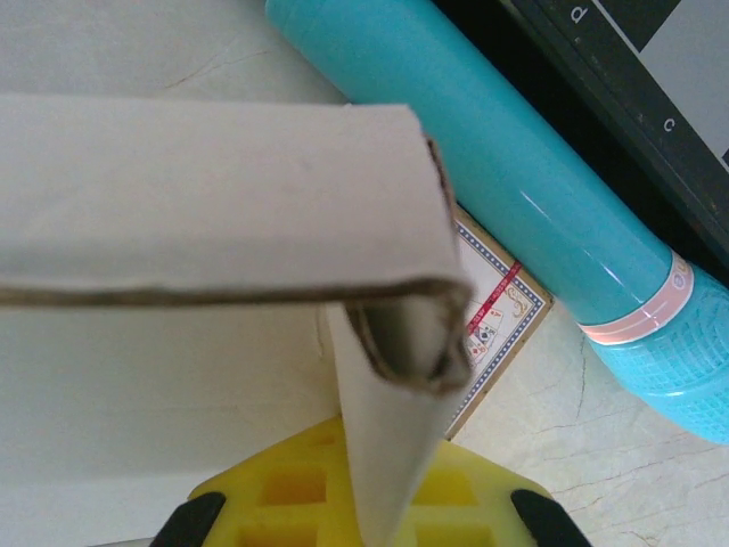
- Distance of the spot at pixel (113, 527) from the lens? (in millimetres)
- 134 millimetres
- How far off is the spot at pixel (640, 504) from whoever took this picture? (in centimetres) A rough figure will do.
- 18 centimetres
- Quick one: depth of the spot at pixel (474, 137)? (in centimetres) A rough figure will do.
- 12 centimetres
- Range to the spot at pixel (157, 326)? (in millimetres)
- 128 millimetres
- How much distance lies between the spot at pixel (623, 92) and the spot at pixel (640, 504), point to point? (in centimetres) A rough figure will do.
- 17 centimetres
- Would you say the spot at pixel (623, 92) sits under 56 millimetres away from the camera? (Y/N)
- N
